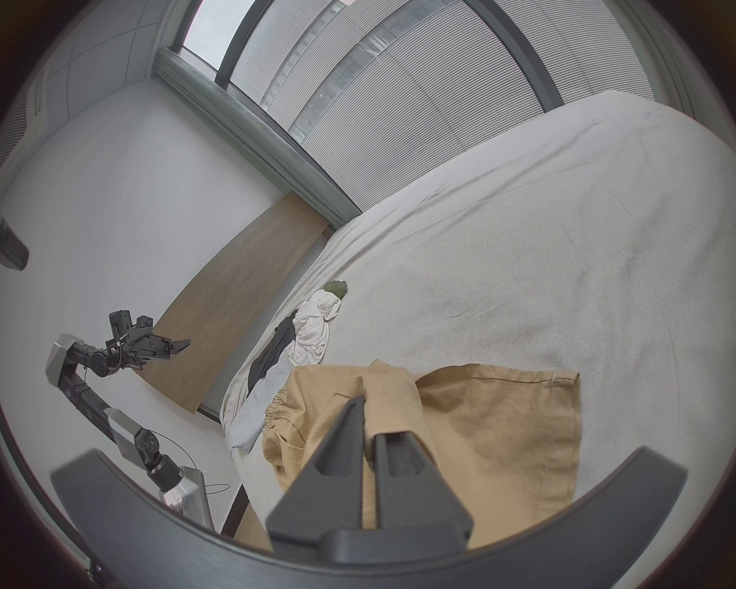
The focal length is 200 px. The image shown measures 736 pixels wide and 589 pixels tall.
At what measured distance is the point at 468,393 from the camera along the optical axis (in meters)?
0.183

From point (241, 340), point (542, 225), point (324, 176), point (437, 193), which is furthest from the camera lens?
point (324, 176)

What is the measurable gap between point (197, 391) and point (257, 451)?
0.652m

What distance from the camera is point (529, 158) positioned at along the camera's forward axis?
36.4 centimetres

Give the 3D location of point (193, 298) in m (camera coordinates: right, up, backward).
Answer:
(-0.880, -0.018, -0.808)

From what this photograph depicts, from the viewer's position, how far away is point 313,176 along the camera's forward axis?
120.3cm

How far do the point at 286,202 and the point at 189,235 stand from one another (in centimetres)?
69.1

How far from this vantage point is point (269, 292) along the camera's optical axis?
3.558 feet

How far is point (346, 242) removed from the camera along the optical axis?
1009mm

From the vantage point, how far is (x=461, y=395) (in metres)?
0.187

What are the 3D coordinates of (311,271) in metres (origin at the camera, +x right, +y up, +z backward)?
(-0.315, 0.136, -1.101)

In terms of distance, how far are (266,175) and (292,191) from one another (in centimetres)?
25.9

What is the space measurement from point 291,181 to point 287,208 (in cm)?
20.2

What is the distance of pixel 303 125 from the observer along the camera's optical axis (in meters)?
1.095

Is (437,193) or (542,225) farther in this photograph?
(437,193)

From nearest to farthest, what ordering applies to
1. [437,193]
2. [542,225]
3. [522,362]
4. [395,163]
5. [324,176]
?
[522,362], [542,225], [437,193], [395,163], [324,176]

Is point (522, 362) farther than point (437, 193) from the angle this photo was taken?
No

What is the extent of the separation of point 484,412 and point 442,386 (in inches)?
2.08

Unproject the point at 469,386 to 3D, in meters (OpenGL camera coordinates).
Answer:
(0.109, -0.097, -0.186)

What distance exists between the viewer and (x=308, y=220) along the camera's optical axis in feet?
4.558

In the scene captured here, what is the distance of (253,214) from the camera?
120.1 centimetres

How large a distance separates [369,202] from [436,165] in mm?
539

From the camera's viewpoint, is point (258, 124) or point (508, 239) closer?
point (508, 239)
